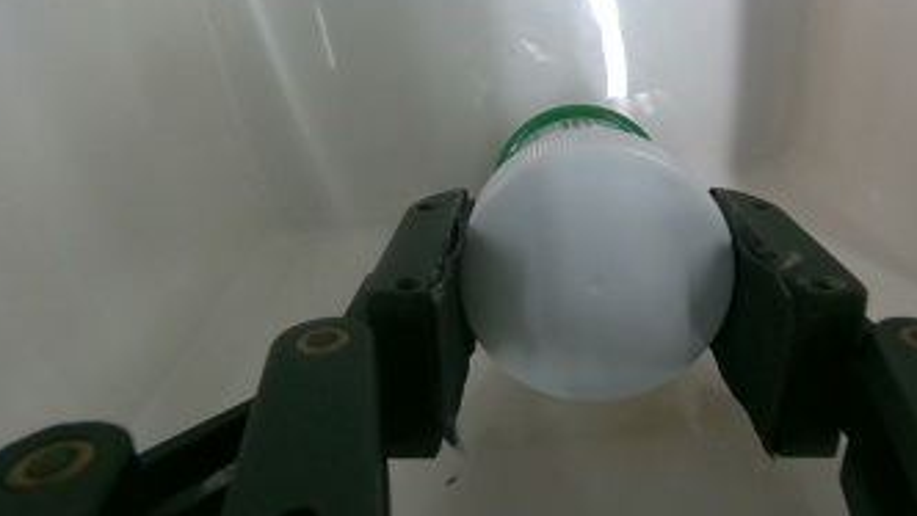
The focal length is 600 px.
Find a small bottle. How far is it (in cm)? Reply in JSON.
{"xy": [595, 277], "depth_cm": 8.7}
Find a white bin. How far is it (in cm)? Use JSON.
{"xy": [263, 51], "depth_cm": 14.6}
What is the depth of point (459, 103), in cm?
15.7
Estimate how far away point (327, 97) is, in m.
0.15
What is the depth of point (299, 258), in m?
0.16
